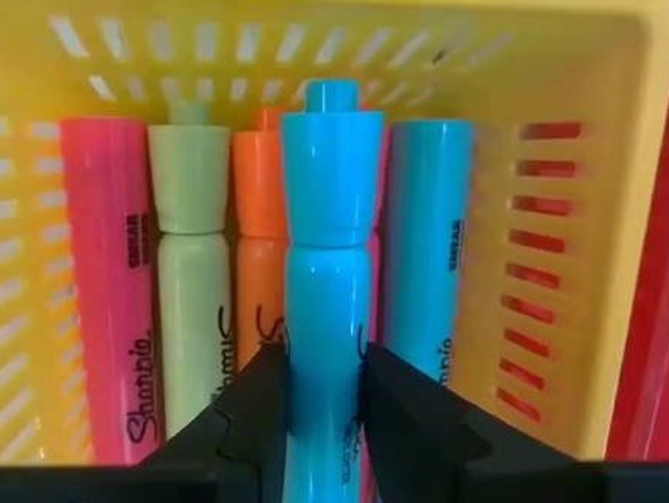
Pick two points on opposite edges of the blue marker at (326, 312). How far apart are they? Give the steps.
True size: about 1.5 cm
Edges: (286, 312), (368, 312)
Size in pixels = 368 - 286 = 82 px
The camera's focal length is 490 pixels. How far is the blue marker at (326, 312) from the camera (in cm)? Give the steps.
Depth = focal length * true size / size in pixels = 490 * 1.5 / 82 = 9.0 cm
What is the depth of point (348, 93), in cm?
8.7
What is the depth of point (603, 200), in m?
0.082
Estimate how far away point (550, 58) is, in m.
0.084
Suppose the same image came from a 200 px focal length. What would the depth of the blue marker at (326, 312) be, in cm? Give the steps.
Depth = focal length * true size / size in pixels = 200 * 1.5 / 82 = 3.7 cm
